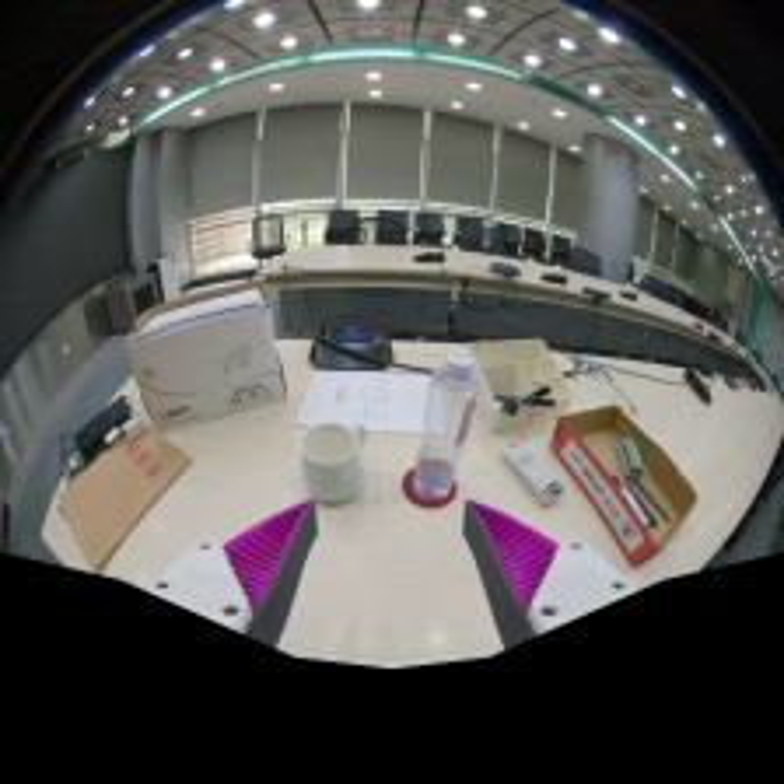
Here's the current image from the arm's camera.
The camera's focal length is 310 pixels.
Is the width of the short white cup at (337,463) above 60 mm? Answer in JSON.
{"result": true}
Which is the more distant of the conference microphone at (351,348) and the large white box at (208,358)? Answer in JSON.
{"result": "conference microphone"}
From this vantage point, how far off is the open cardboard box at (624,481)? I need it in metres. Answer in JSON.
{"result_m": 0.474}
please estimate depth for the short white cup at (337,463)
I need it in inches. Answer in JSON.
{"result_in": 15.3}
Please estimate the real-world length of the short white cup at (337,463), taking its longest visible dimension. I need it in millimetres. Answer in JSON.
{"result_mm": 115}
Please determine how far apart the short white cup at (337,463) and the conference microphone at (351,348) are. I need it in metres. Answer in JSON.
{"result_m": 0.429}
